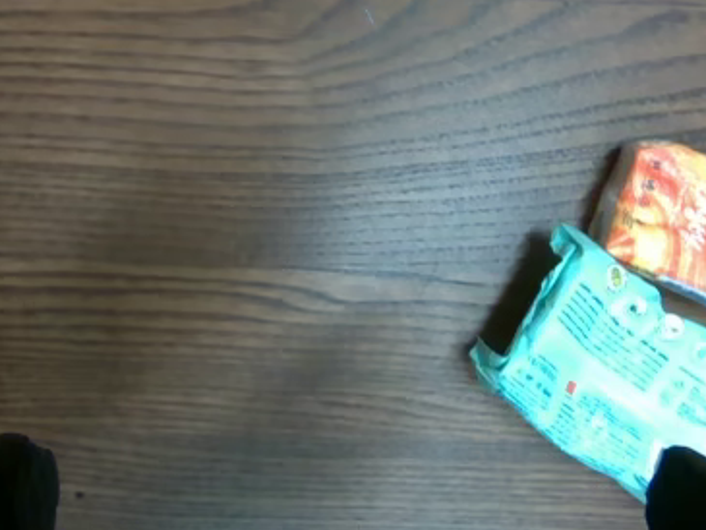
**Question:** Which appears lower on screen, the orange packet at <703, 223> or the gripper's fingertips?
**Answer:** the gripper's fingertips

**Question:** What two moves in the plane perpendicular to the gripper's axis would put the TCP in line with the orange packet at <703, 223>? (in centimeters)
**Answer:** right by 14.3, down by 2.8

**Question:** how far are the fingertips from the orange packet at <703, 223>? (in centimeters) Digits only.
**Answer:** 21.6

